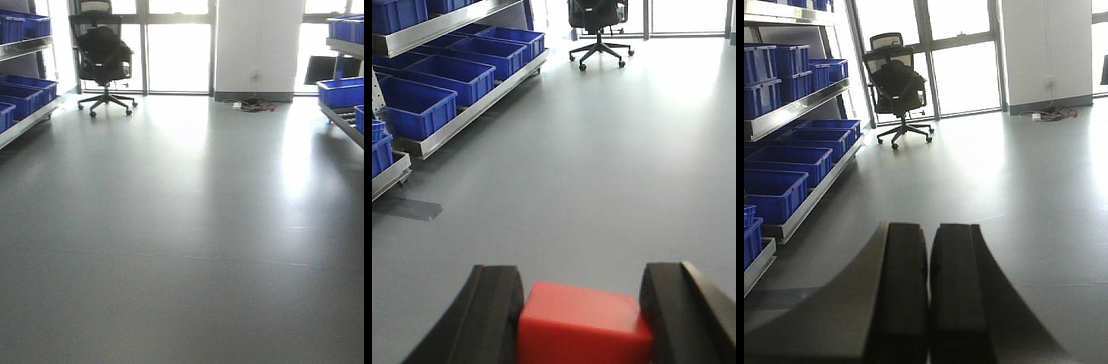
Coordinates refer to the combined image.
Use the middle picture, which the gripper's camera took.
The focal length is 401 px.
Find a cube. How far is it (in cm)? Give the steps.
Location: (583, 337)
Edges: (517, 335), (652, 339)
Apparent size = sqrt((652 - 517)^2 + (339 - 335)^2) = 135 px
Real size: about 3.2 cm
Distance = focal length * real size / apparent size = 401 * 3.2 / 135 = 9.5 cm
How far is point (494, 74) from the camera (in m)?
2.92
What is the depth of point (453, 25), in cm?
231.4
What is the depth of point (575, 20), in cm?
363.7
